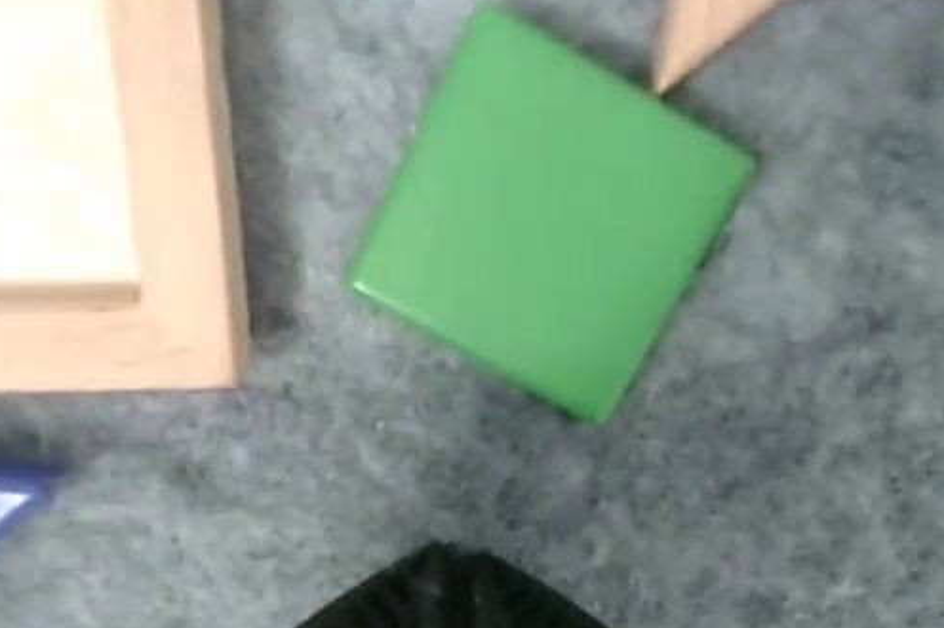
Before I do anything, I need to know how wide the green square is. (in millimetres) Roughly 35 millimetres.
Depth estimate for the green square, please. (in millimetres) Roughly 96 millimetres.
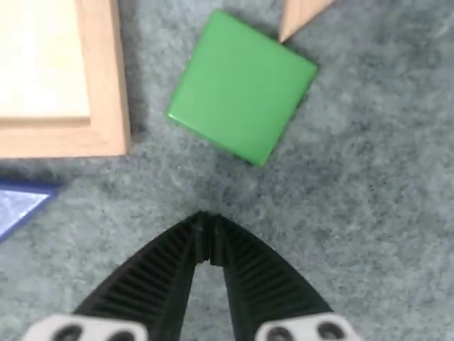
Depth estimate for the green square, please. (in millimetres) Roughly 96 millimetres.
